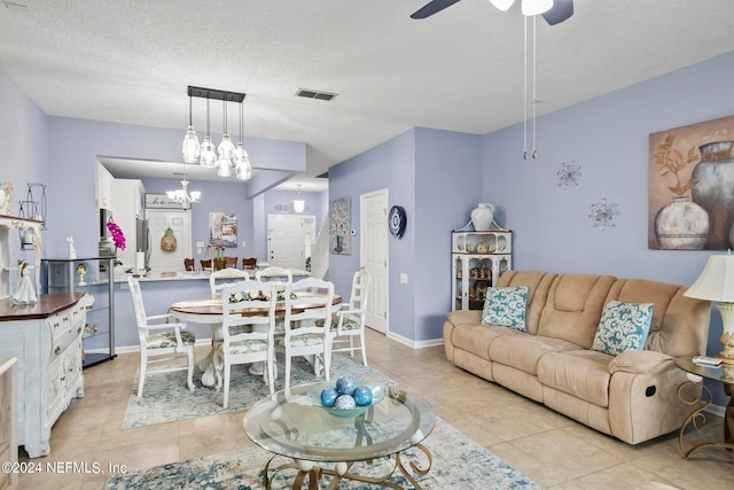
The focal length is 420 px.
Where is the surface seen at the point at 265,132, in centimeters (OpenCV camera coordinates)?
(-127, -141, 530)

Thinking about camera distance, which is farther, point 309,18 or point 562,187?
point 562,187

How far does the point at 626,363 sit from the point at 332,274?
5.70 meters

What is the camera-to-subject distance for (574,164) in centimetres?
438

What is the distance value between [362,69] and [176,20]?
1.40m

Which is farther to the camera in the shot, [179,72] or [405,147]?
[405,147]

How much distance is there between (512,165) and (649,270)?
6.69ft

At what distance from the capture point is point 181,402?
349 cm

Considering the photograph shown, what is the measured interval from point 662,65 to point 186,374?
5076mm

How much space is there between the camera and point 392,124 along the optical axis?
200 inches

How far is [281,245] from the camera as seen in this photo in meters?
11.0

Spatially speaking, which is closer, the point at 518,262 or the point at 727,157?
the point at 727,157

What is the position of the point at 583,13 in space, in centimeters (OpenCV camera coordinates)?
(134, -143, 261)

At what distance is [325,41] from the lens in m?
2.95

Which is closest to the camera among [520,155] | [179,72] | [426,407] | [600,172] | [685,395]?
[426,407]

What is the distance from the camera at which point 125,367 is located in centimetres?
442

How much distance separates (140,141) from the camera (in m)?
4.96

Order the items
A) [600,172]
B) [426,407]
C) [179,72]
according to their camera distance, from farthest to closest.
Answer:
1. [600,172]
2. [179,72]
3. [426,407]

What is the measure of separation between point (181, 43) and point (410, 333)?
13.0ft

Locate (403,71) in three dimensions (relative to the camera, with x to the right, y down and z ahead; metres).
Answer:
(0.30, -1.43, 3.48)

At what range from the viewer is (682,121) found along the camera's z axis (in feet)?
11.3

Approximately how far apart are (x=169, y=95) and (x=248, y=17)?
1723mm

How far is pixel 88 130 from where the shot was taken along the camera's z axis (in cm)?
473
